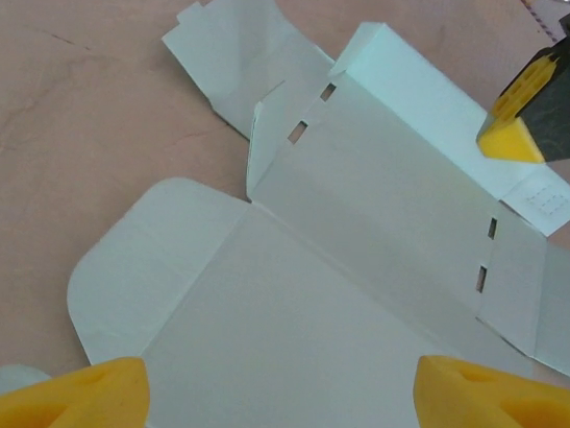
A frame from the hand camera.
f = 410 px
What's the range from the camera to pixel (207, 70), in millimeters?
217 millimeters
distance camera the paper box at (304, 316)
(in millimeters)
188 millimeters
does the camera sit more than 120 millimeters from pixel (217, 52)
yes
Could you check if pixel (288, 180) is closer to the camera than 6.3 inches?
no
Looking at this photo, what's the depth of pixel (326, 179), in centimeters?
23.5 centimeters
